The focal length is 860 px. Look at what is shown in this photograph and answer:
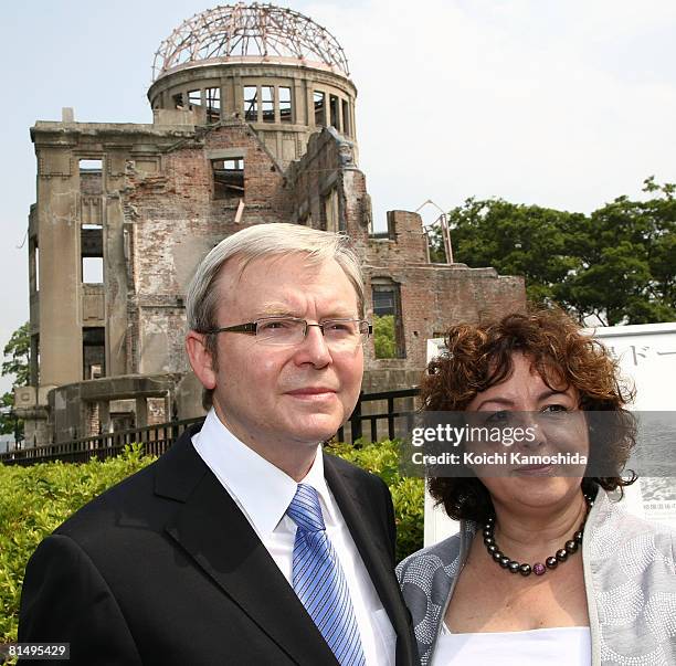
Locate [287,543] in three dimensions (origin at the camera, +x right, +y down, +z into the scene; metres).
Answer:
(-0.14, 0.57, 2.31)

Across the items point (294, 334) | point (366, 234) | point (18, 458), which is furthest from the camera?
point (366, 234)

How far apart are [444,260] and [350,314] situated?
38045mm

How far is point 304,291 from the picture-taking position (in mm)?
2391

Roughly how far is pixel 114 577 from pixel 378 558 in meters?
0.85

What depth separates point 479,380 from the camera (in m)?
2.69

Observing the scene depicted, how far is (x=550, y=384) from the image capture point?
2.60m

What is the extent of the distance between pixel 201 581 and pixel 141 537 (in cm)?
18

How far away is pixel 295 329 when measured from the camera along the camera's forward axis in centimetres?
238

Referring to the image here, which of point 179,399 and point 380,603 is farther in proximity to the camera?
point 179,399

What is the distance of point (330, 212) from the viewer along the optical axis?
1146 inches

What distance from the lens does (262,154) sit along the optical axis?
33.4 m

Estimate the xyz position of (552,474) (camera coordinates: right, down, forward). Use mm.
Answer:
(632, 416, 2525)

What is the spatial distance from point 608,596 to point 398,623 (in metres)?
0.58

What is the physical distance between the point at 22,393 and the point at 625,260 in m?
23.9

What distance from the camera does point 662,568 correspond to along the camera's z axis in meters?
2.33

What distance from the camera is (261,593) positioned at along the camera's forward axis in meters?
2.12

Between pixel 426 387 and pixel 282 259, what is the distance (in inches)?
31.1

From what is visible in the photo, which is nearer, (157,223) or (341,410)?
(341,410)

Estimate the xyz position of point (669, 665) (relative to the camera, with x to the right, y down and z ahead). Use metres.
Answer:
(0.85, 0.85, 2.20)

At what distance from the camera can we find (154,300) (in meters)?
31.8

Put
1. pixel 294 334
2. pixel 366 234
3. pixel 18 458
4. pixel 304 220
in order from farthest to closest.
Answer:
1. pixel 304 220
2. pixel 366 234
3. pixel 18 458
4. pixel 294 334
